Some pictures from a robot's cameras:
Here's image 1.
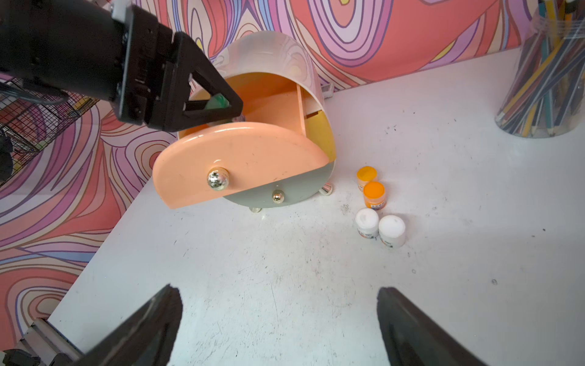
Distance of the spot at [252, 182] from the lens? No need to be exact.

Maybe 0.23 metres.

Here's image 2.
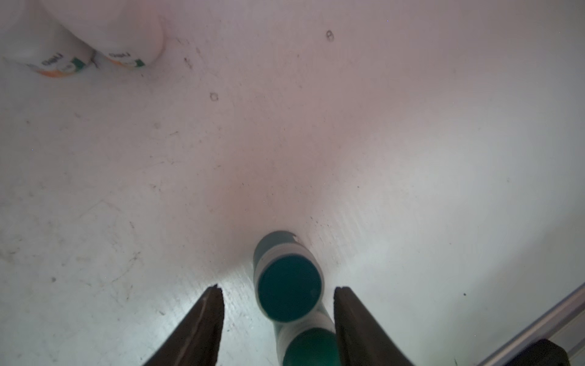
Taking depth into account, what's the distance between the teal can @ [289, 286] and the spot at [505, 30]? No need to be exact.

Close to 0.22 metres.

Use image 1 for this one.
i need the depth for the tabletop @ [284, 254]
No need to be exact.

It's 0.36 metres away.

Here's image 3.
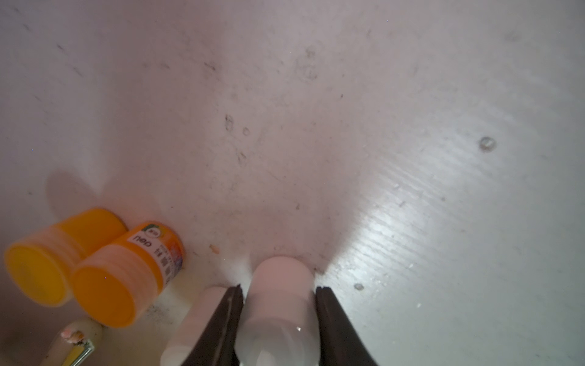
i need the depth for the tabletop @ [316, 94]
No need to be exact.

Its depth is about 0.08 metres.

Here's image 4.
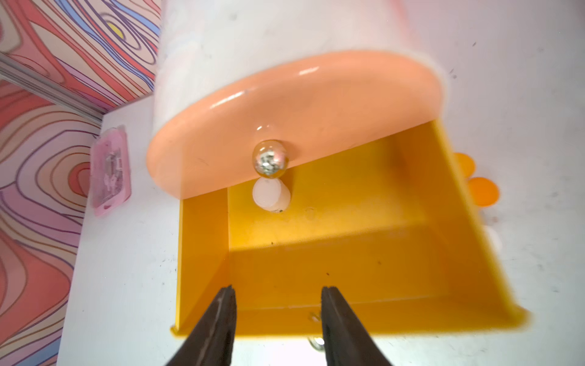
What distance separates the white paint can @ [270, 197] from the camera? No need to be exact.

0.21 metres, roughly.

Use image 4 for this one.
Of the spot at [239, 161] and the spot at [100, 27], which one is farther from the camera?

Probably the spot at [100, 27].

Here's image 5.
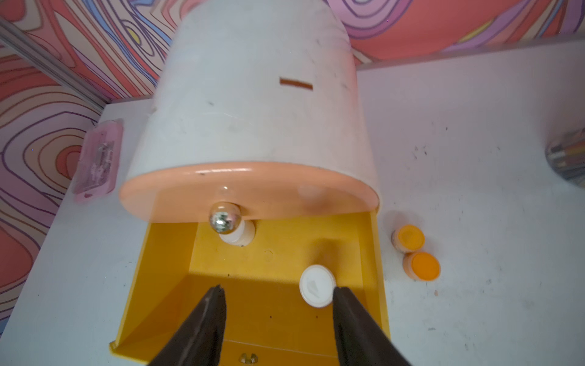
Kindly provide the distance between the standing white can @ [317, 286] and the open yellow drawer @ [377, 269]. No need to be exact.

It's about 0.06 metres.

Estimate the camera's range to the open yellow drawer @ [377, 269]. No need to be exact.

That's 0.16 metres.

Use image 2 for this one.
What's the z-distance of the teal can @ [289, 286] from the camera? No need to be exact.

The depth is 0.10 metres.

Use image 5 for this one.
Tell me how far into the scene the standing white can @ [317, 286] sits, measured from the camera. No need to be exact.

It's 0.20 metres away.

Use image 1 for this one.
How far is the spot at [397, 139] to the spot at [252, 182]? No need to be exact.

About 0.33 metres.

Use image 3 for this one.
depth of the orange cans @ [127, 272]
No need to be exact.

I'd estimate 0.09 metres.

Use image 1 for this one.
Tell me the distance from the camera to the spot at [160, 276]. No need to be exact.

0.46 metres, roughly.

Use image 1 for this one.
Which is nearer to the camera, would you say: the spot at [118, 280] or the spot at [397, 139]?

The spot at [397, 139] is nearer.

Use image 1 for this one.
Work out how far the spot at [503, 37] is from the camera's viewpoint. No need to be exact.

Depth: 0.45 metres.

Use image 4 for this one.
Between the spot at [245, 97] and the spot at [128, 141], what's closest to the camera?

The spot at [245, 97] is closer to the camera.

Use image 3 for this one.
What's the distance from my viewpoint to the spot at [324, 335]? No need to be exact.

Estimated at 0.07 metres.

